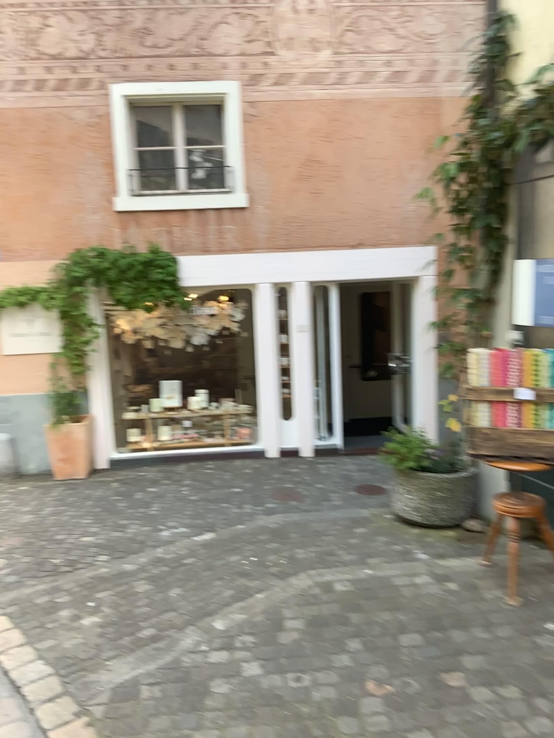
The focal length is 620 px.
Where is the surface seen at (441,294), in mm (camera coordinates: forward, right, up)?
(4930, 1304, 581)

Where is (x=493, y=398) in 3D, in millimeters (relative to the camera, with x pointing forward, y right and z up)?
(3051, 1064, -153)

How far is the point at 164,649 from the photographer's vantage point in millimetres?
2834

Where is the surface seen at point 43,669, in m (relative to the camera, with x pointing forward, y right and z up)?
(2.77, -1.05, -1.35)

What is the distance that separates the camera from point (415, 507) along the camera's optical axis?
4.57 meters

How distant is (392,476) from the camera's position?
472cm

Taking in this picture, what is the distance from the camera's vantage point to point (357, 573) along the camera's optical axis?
137 inches

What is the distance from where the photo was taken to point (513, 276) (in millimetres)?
4223

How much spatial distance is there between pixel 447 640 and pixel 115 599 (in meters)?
1.83

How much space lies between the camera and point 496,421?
3.04 metres

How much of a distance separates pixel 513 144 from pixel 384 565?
2860mm

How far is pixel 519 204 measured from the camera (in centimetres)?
414

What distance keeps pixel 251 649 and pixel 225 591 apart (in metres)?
0.72

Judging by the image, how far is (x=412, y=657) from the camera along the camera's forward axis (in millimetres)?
2617

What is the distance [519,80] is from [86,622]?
4240 mm

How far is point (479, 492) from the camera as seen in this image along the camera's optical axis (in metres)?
4.42

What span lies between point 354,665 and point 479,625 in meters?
0.64
